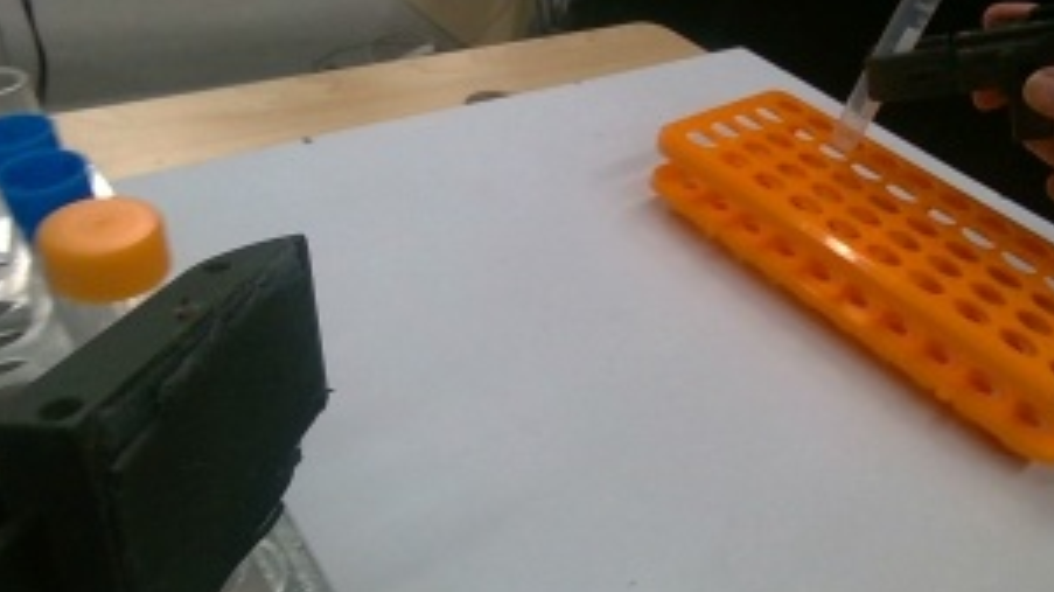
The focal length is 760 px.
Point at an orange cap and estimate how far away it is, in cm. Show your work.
Pixel: (99, 239)
Opposite edges: (95, 202), (111, 299)
Size in pixels = sqrt((111 - 95)**2 + (299 - 202)**2) = 98 px
Real size ~ 1.9 cm
Depth = focal length * real size / size in pixels = 760 * 1.9 / 98 = 14.7 cm
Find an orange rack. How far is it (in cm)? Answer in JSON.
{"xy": [940, 281], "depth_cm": 34.7}
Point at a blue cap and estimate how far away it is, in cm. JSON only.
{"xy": [43, 180], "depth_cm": 15.9}
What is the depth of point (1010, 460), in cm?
33.6
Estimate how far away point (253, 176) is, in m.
0.372
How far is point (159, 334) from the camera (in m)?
0.066
